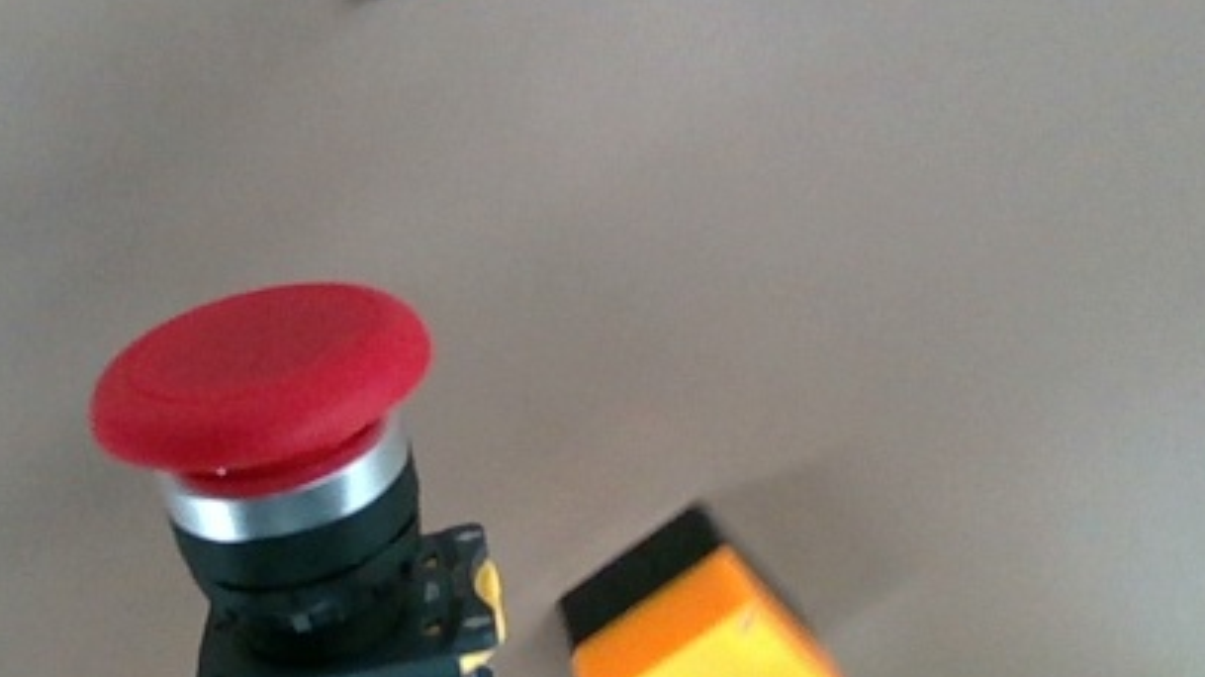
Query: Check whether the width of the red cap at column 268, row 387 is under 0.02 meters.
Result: No
